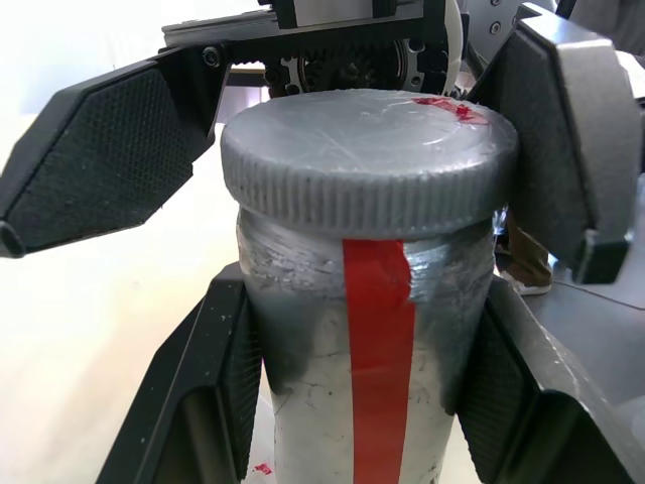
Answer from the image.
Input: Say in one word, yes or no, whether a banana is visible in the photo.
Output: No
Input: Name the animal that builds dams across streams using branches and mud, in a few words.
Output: The beaver
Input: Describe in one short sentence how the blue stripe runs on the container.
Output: The stripe is red, not blue, and it runs vertically down the container's front.
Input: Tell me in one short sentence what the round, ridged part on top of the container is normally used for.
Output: It is normally used to close the container and keep its contents inside.
Input: Say the depth of the jar located at (x=302, y=342). Use a full sentence.
Output: The image puts the jar located at (x=302, y=342) at a depth of 2.6 inches.
